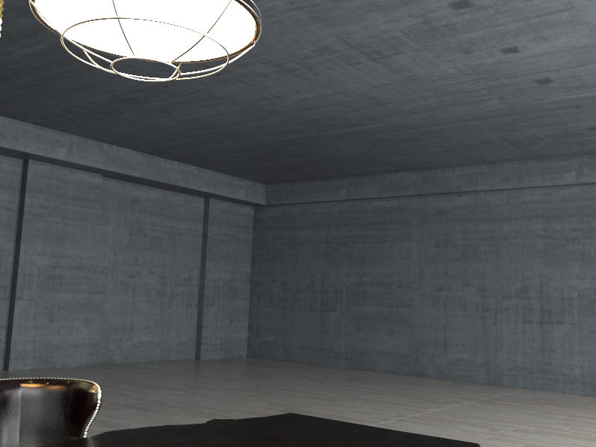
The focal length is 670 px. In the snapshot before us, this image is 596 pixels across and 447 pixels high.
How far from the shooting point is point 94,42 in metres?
2.02

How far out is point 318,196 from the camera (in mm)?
15862

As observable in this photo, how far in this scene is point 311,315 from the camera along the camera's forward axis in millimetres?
15778

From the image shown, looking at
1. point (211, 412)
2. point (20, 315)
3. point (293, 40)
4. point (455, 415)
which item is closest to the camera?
point (293, 40)

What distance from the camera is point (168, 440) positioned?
2371 millimetres

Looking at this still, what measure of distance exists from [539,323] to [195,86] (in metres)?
7.85

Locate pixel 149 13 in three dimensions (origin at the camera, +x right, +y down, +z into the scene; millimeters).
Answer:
(-472, -667, 2096)

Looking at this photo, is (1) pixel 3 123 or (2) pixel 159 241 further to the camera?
(2) pixel 159 241

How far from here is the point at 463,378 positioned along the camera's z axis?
13426 mm

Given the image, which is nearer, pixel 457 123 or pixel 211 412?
pixel 211 412

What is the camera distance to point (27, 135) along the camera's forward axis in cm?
1157

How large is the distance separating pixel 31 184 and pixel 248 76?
563cm

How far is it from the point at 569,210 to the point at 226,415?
778 centimetres

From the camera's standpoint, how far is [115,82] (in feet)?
30.1

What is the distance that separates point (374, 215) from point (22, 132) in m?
7.56

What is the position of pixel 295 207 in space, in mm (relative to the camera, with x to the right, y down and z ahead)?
(-67, -400, 16448)

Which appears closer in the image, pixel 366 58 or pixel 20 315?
pixel 366 58

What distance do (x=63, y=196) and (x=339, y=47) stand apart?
286 inches

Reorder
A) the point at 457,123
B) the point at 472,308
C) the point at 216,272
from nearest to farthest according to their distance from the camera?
the point at 457,123
the point at 472,308
the point at 216,272

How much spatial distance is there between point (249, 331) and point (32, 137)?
7558 mm

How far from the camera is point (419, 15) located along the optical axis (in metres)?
6.70

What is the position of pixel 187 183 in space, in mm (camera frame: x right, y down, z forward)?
(-2432, -872, 14649)

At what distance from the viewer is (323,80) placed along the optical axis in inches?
346
